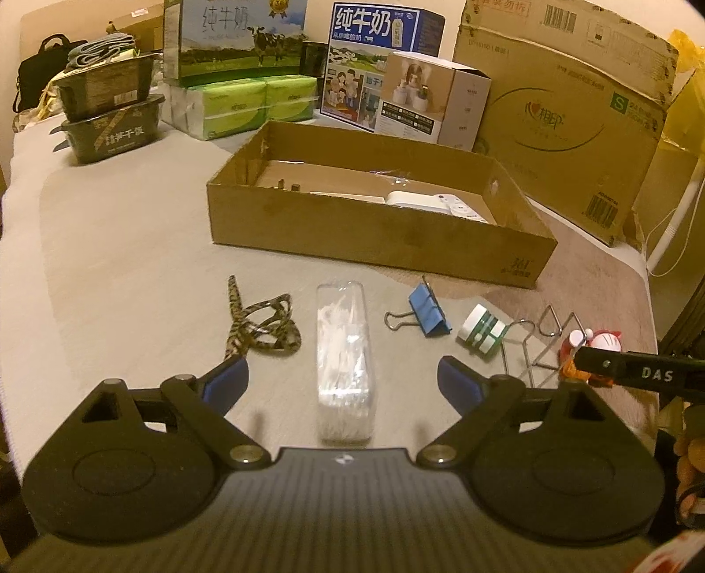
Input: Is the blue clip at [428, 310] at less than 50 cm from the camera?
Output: yes
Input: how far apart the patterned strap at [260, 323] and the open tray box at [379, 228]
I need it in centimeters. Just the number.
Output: 12.6
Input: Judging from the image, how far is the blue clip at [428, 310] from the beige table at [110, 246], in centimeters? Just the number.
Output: 31.3
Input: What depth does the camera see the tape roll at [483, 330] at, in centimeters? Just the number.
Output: 23.2
